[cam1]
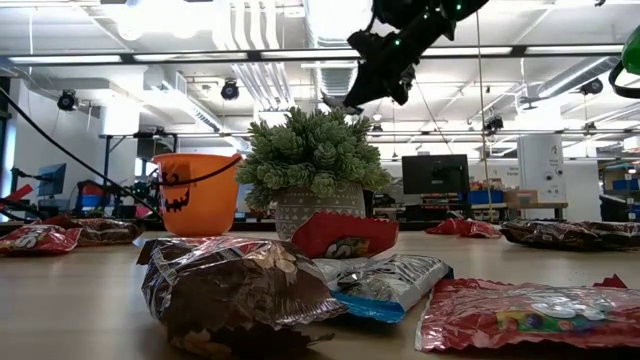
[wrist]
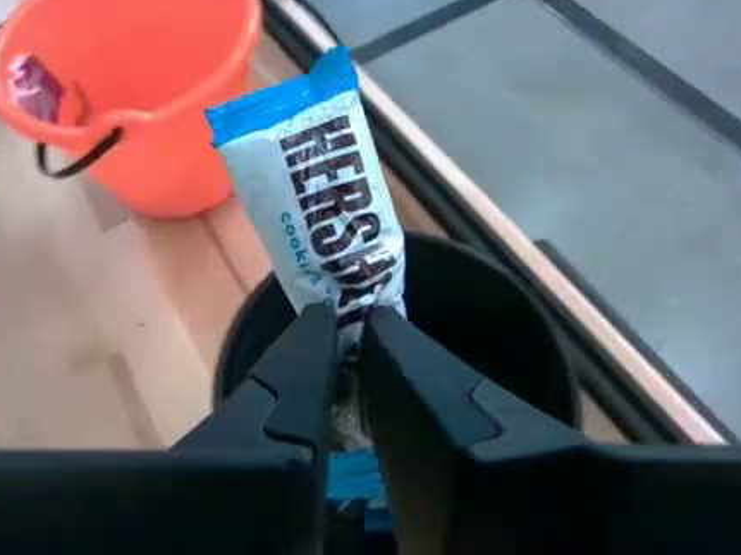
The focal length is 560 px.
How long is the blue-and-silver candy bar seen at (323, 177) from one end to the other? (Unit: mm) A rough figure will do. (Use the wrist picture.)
Maybe 43 millimeters.

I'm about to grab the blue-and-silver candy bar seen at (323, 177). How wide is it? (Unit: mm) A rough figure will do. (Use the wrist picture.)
25 millimeters, roughly.

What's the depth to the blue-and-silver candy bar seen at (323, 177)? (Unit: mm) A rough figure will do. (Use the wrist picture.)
99 millimeters or so.

